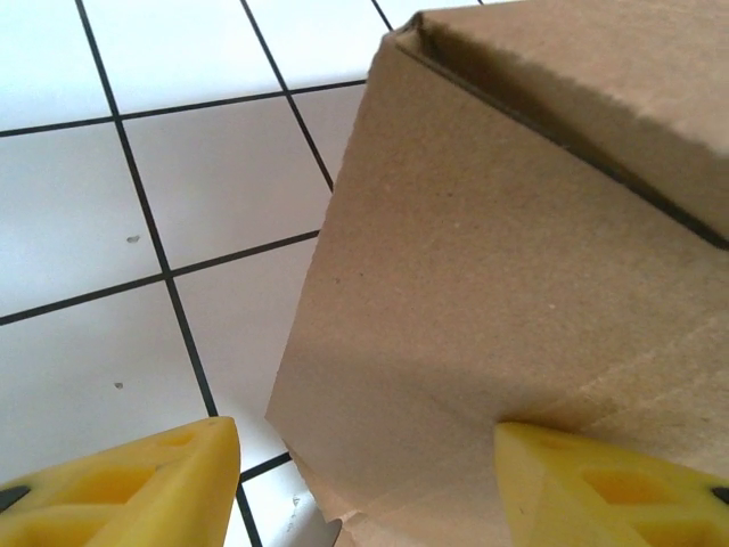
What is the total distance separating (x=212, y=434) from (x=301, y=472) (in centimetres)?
12.4

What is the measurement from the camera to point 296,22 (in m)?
0.312

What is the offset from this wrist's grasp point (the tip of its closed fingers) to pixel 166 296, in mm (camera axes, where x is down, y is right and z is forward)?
(-24, -94, 120)

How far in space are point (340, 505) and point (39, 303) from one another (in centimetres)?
15.8

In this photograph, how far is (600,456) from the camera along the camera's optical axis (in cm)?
7.4

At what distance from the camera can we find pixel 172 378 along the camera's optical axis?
19.9 cm

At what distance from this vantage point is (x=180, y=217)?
0.231m

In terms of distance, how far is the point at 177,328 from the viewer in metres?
0.209

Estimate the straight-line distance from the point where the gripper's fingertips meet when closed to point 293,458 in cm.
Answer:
11.5

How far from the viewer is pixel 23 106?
235mm

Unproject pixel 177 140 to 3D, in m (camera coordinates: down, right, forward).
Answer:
(-0.075, -0.103, 0.250)

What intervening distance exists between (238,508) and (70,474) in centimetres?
13.5

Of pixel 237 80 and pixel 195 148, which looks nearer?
pixel 195 148

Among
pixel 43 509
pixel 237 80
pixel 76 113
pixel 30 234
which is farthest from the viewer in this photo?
pixel 237 80

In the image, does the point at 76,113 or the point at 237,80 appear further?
the point at 237,80

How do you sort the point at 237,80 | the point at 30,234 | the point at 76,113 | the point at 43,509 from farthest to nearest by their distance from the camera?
1. the point at 237,80
2. the point at 76,113
3. the point at 30,234
4. the point at 43,509

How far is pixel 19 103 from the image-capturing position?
235mm

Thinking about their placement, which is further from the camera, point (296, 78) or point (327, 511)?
point (296, 78)

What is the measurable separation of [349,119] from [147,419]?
0.675 feet

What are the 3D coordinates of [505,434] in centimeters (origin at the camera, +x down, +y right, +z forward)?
(3.1, 2.8, 8.9)

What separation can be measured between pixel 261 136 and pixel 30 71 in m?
0.128

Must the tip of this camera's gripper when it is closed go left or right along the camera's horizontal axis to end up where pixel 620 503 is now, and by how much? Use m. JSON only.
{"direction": "right", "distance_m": 0.038}

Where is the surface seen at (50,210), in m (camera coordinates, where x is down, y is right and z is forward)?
(-0.032, -0.151, 0.216)

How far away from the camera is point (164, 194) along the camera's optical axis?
235 millimetres

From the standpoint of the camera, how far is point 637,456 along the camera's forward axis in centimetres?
7.4

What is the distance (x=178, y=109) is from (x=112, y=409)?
0.549 ft

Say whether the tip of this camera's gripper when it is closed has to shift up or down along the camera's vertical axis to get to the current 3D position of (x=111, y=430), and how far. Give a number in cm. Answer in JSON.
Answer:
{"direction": "down", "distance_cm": 3.0}
